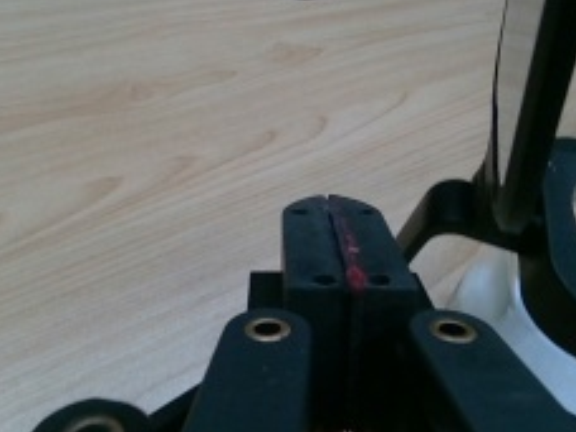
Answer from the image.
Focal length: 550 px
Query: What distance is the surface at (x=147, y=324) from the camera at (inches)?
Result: approx. 7.4 in
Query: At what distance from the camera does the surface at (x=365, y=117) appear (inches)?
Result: approx. 11.9 in
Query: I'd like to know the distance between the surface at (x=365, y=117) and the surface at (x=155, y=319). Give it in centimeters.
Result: approx. 16.9 cm
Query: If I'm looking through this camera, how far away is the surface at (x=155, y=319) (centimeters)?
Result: approx. 19.1 cm
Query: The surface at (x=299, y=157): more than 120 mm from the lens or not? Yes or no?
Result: yes
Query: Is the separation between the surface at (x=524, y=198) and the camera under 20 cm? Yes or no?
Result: yes
